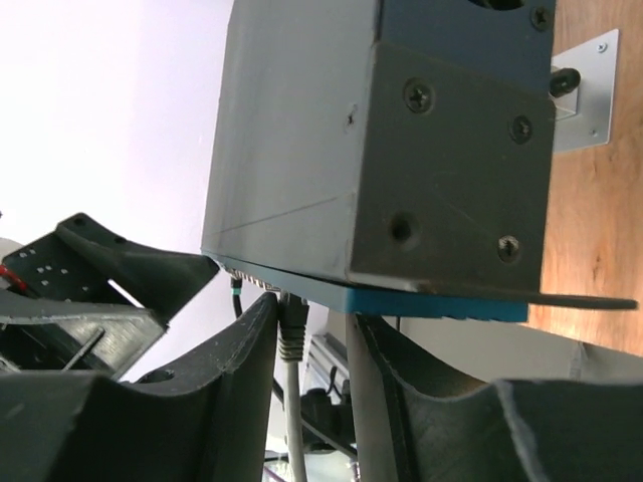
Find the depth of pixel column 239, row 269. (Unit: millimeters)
178
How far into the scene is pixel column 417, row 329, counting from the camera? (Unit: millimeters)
572
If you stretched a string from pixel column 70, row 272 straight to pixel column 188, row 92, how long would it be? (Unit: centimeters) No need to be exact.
62
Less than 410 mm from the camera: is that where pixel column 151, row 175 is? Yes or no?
No.
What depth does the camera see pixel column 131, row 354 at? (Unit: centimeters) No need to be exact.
21
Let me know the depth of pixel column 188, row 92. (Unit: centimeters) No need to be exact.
78
